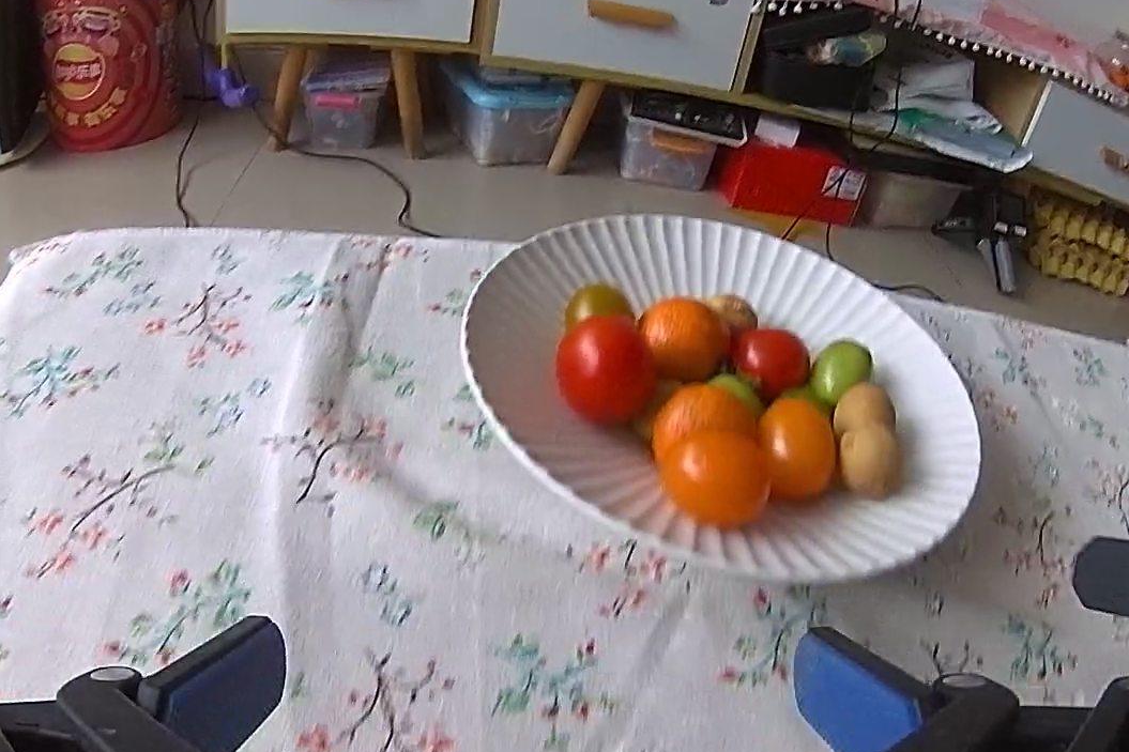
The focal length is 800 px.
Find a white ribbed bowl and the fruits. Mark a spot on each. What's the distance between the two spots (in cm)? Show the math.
White ribbed bowl: at (918, 506), depth ≈ 26.0 cm
Fruits: at (715, 404), depth ≈ 26.7 cm
Gap across the image ≈ 8.3 cm
Depth gap = 26.7 − 26.0 = 0.7 cm
Distance = √(gap across the image² + depth gap²) = √(8.3² + 0.7²) = 8.3 cm
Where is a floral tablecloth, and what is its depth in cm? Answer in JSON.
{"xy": [137, 453], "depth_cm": 27.5}
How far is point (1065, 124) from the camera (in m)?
1.054
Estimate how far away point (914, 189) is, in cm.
120.7
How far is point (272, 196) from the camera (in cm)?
104.3
